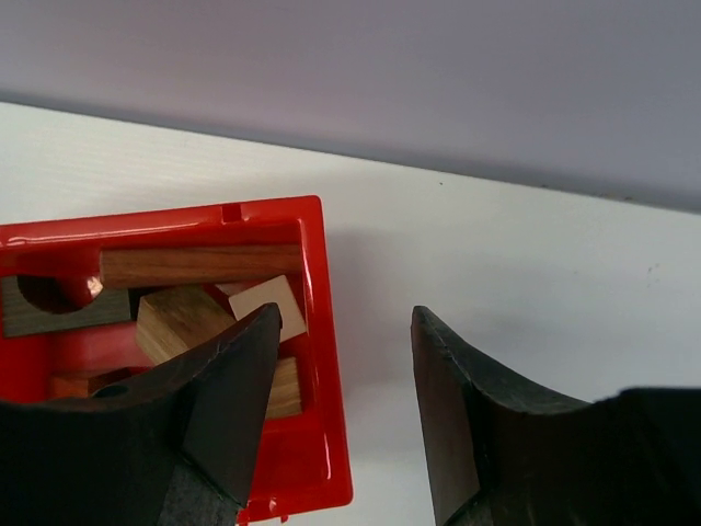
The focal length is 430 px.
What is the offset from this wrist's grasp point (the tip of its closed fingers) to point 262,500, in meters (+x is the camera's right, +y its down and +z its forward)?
(-0.030, 0.070, 0.008)

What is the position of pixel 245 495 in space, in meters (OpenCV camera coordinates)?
(-0.029, 0.060, 0.109)

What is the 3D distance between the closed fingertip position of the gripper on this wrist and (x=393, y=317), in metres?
0.097

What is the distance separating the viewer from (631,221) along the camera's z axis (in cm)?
26.0

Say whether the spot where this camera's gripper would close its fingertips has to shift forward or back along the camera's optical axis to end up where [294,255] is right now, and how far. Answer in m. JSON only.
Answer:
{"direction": "forward", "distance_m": 0.058}

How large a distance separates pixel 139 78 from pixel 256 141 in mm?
67

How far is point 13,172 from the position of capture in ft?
0.759

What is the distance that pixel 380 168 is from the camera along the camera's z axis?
24.9 cm

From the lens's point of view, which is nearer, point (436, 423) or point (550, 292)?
point (436, 423)

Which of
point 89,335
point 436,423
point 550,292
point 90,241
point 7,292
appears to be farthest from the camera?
point 550,292

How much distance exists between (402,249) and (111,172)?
0.549 ft

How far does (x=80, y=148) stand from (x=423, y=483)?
264 millimetres

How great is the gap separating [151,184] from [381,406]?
0.176m

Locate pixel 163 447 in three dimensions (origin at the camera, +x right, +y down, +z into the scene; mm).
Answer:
(-30, 28, 65)

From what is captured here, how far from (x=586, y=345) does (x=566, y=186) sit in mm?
98

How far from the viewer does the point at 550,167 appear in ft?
0.828

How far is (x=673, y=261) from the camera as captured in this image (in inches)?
10.23

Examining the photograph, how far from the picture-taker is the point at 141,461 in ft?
0.193

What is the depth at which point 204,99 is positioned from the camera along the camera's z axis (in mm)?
231

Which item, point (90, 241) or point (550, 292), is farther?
point (550, 292)

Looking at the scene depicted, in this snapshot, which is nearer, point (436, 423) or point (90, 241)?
point (436, 423)

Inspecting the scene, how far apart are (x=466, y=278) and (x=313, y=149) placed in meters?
0.117

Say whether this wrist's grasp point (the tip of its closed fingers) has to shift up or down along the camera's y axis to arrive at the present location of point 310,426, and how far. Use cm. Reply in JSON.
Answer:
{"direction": "down", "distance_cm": 7.0}

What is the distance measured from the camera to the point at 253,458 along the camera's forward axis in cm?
11.6

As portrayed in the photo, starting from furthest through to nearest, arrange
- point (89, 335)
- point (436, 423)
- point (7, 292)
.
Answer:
point (89, 335)
point (7, 292)
point (436, 423)

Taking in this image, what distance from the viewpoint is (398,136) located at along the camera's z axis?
0.242 m

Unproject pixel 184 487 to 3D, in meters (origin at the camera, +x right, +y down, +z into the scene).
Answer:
(-0.030, 0.039, 0.073)
